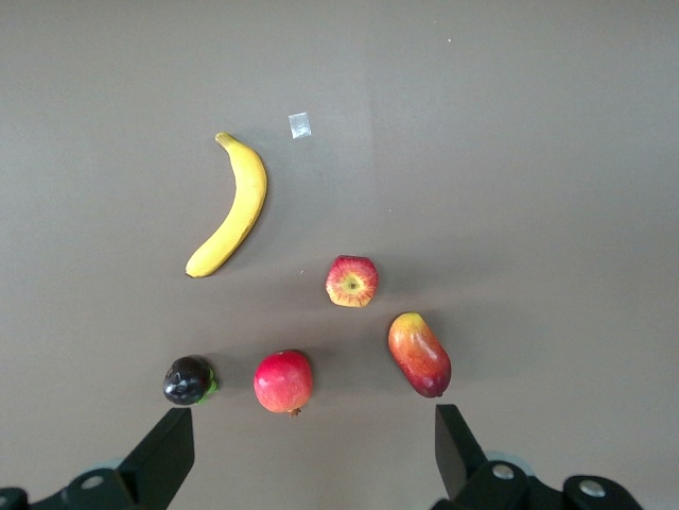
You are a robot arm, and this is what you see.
Looking down the gripper's axis, the fingertips are behind the banana by 0.362 metres.
The gripper's remaining advance to be level with the small pale scrap is 0.380 metres.
The planar move that aligns the end effector with the small red apple located at [352, 281] is 0.022 metres to the right and 0.006 metres up.
The lateral shift required before the jaws line up with the small pale scrap is 0.044 metres to the left.
Lining my fingers up with the banana takes a sideways move of 0.136 metres to the left.
